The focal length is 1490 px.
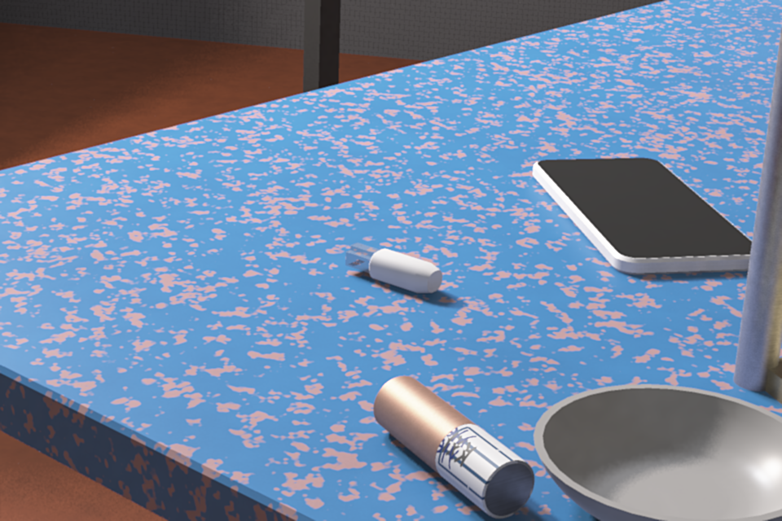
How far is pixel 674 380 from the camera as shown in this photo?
0.588m

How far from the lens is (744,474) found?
0.509 meters

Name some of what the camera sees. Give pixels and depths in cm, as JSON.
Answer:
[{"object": "phone", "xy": [643, 216], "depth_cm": 74.4}, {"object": "plug", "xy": [395, 268], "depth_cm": 66.1}]

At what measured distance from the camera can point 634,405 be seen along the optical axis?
0.530 meters

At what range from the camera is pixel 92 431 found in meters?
0.546

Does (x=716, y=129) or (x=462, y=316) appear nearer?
(x=462, y=316)

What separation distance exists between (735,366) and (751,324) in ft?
0.071

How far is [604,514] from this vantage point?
1.508 ft

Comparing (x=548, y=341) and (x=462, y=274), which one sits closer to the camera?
(x=548, y=341)

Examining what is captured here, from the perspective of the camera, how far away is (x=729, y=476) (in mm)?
509

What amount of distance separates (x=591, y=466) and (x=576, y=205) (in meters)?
0.267

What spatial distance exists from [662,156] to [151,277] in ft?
1.120

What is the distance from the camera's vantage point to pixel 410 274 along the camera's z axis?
2.152ft

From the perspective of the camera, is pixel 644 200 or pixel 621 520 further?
pixel 644 200

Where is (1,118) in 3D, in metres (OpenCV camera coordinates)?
(-0.891, -0.325, 3.400)

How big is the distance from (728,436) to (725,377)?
0.075 meters

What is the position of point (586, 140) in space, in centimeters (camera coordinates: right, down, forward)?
(11.7, -7.2, 89.4)

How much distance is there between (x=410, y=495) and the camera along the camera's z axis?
0.497 metres
